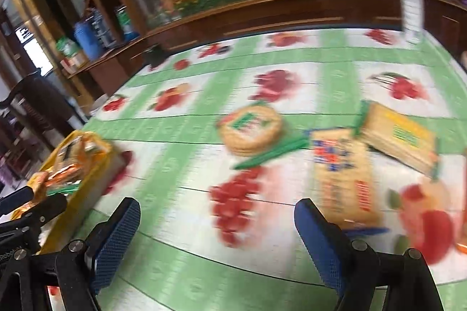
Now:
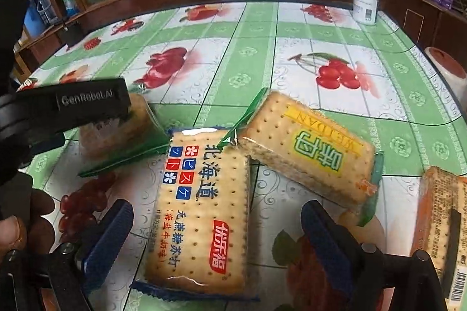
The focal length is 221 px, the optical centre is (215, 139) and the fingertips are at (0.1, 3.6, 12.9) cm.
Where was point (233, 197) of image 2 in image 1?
[366, 167]
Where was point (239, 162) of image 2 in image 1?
[363, 147]
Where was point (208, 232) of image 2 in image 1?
[354, 189]
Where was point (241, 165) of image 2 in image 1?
[365, 149]
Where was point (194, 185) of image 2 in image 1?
[338, 162]
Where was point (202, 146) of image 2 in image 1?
[336, 139]
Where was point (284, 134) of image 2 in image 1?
[386, 128]
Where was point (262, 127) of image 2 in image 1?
[372, 125]
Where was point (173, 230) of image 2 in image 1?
[331, 190]
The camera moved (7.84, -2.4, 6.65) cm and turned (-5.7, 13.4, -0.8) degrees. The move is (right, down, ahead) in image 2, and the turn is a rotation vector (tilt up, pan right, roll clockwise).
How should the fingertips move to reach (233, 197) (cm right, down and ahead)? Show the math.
Match in image 1: (366, 167)
Lens distortion: too large to triangulate
Depth by eye ≈ 12.0 cm
Right of the camera = (x − centre x) × depth ÷ focal length = (233 − 215) × 12.0 ÷ 221 = 1.0 cm
Down from the camera = (y − centre y) × depth ÷ focal length = (197 − 139) × 12.0 ÷ 221 = 3.1 cm
Offset = (right, down, depth) − fingertips = (1.0, 3.1, 12.0) − (0.1, 3.6, 12.9) = (0.9, -0.5, -0.9) cm
Between the fingers? yes
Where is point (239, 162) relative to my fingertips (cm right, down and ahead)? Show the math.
Match in image 1: (363, 147)
Lens distortion: too large to triangulate
Depth by eye ≈ 13.4 cm
Right of the camera = (x − centre x) × depth ÷ focal length = (239 − 215) × 13.4 ÷ 221 = 1.5 cm
Down from the camera = (y − centre y) × depth ÷ focal length = (162 − 139) × 13.4 ÷ 221 = 1.4 cm
Offset = (right, down, depth) − fingertips = (1.5, 1.4, 13.4) − (0.1, 3.6, 12.9) = (1.4, -2.2, 0.5) cm
Between the fingers? no
